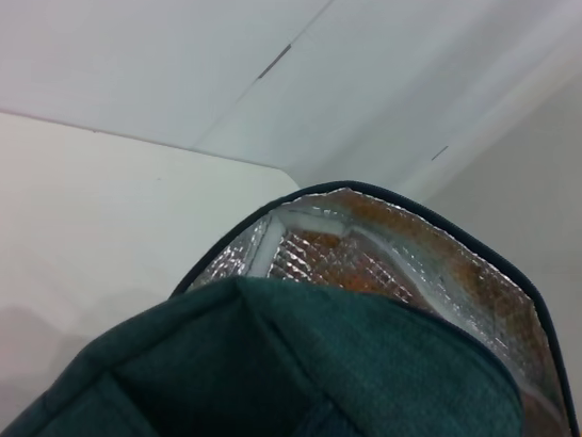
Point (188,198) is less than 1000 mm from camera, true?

Yes

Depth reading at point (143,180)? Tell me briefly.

About 533 mm from the camera.

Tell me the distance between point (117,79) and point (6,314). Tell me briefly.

About 223 mm apart.

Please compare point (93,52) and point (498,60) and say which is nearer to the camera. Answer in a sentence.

It's point (93,52).

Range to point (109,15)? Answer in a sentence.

I'd estimate 426 mm.

